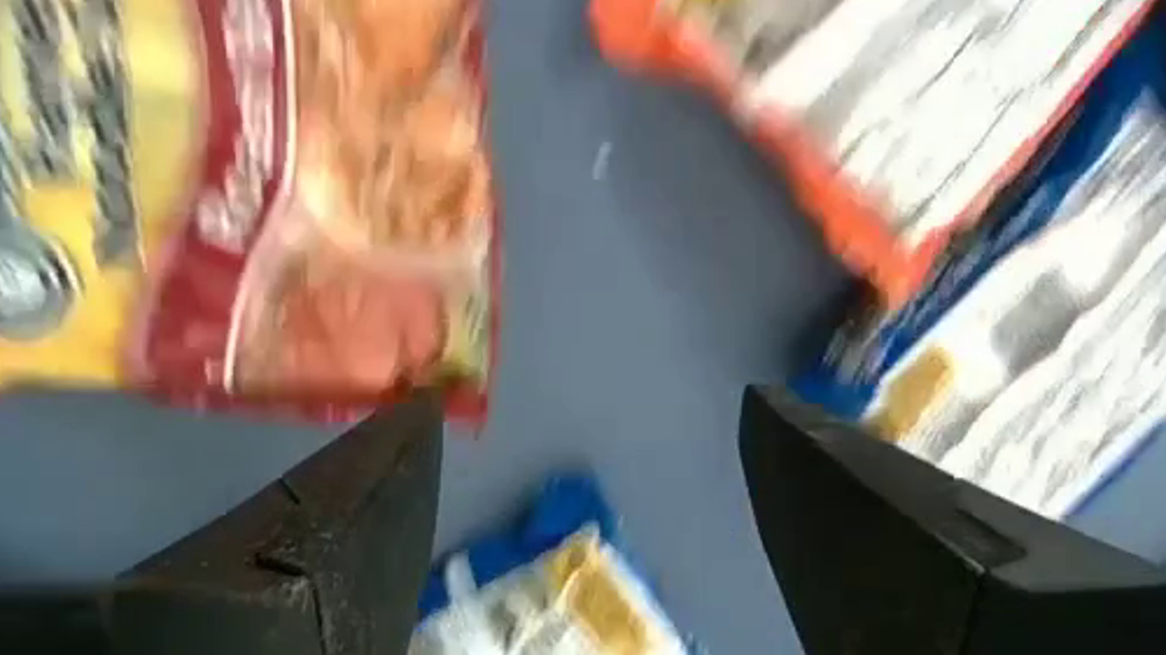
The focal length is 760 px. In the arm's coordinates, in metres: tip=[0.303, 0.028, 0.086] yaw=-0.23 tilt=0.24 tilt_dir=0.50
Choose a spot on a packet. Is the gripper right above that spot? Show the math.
Packet: at (873, 8)
Going straight down, the gripper lands at: (515, 297)
Gap right in the image ≈ 0.076 m
Gap up in the image ≈ 0.069 m
Image right, in the arm's axes = (cos(yaw), sin(yaw)) = (cos(-0.23), sin(-0.23)) = (0.974, -0.228)
Image up, in the arm's axes = (-sin(yaw), cos(yaw)) = (0.228, 0.974)
Move = gap right × image right + gap up × image up = 0.076 × (0.974, -0.228) + 0.069 × (0.228, 0.974) = (0.090, 0.050) m
Target = tip + move = (0.303, 0.028) + (0.090, 0.050) = (0.393, 0.078) m
Distance to move = √(0.090² + 0.050²) = 0.103 m
Lined up (within 0.02 m)? 0.103 ≥ 0.02, so no
